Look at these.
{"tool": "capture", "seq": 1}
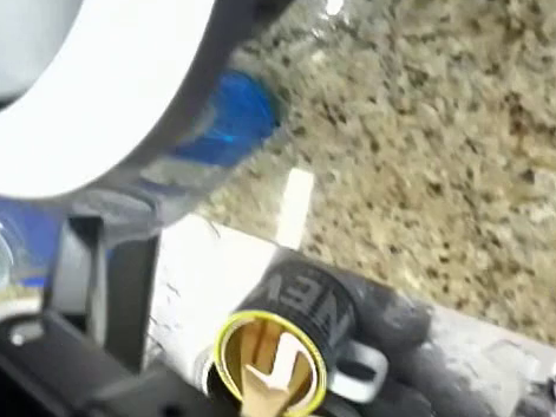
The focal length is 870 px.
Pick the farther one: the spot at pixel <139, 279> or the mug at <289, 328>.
the spot at pixel <139, 279>
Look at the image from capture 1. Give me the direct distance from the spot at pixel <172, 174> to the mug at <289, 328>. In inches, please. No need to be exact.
11 in
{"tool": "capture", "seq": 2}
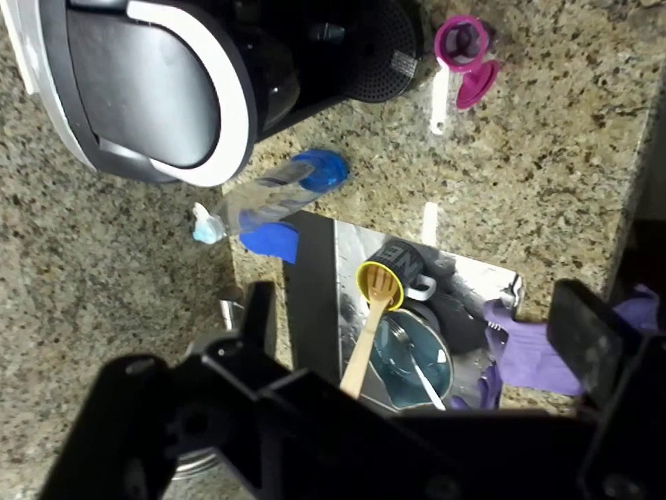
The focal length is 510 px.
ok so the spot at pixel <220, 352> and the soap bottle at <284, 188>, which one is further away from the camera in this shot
the soap bottle at <284, 188>
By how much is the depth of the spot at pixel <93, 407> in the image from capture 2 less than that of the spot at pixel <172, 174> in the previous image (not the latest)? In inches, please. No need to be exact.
13 in
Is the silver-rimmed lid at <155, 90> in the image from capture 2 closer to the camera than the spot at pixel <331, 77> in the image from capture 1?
yes
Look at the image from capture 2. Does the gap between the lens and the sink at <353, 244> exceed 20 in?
yes
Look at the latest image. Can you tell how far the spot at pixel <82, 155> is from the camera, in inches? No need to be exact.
20 in
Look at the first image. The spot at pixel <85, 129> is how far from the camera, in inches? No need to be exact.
7 in
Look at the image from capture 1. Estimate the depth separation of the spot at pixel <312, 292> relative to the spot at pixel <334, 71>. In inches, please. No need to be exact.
8 in
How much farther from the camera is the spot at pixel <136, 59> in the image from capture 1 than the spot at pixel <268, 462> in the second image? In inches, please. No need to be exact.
3 in
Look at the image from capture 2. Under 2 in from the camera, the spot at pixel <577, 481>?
no
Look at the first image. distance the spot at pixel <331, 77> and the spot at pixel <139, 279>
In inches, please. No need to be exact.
14 in
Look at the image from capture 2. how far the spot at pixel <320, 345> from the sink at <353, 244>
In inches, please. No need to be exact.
10 in
